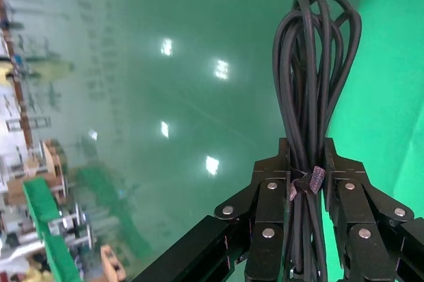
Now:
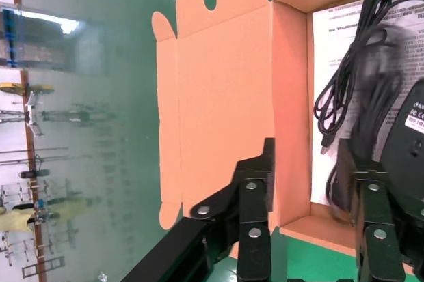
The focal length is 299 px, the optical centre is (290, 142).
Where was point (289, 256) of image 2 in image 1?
out of view
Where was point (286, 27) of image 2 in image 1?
out of view
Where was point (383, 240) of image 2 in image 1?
on the gripper
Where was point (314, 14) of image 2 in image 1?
out of view
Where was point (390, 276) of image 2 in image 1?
on the gripper
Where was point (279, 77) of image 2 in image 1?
out of view
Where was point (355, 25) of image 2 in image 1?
out of view
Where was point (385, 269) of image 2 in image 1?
on the gripper
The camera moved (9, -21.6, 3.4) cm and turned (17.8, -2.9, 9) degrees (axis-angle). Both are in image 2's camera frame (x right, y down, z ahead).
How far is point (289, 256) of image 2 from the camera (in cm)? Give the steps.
In image 1: out of view, so can't triangulate
Depth ≈ 35.2 cm
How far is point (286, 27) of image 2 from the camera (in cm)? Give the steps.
In image 1: out of view, so can't triangulate
Depth ≈ 28.4 cm
